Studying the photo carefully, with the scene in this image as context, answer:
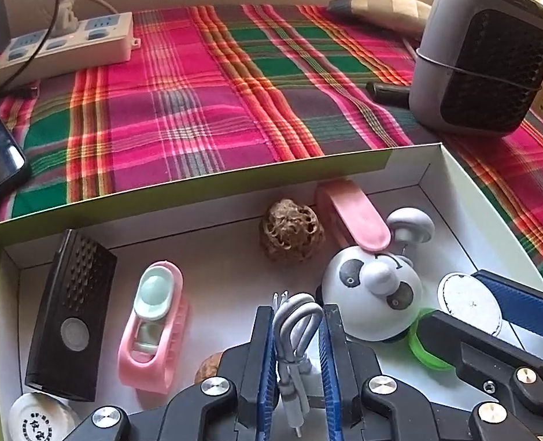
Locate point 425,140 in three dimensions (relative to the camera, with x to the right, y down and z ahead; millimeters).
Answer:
(117, -62, 250)

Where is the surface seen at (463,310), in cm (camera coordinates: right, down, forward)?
(7.5, 3.6, 12.3)

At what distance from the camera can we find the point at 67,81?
0.253 meters

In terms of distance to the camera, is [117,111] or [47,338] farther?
[117,111]

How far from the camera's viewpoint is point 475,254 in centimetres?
17.7

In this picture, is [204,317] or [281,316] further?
[204,317]

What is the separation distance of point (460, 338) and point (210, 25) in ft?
1.230

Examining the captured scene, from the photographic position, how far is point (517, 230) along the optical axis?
0.204 meters

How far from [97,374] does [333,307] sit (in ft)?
0.306

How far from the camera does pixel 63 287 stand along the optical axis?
11.8 centimetres

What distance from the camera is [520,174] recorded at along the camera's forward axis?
0.247m

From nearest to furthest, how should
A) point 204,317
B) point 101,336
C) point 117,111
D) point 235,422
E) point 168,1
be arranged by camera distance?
point 235,422
point 101,336
point 204,317
point 117,111
point 168,1

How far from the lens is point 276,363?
10.0 cm

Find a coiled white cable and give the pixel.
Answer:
(294, 336)

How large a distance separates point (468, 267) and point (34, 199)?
251 mm

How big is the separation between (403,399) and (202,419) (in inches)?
1.77

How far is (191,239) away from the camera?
6.67 inches

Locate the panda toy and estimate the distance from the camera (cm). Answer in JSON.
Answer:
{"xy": [369, 295], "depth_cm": 14.2}

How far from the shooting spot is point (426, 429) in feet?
0.192
